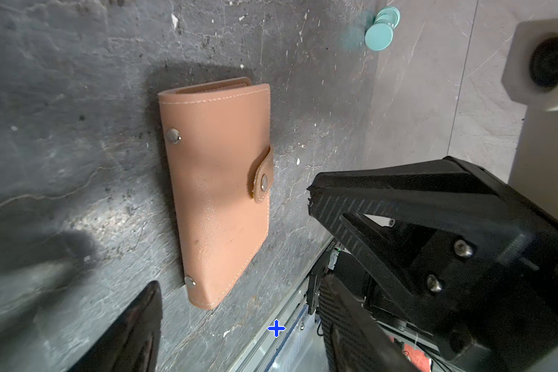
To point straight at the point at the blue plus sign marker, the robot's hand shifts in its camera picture down.
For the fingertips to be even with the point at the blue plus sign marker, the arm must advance 4.4 inches.
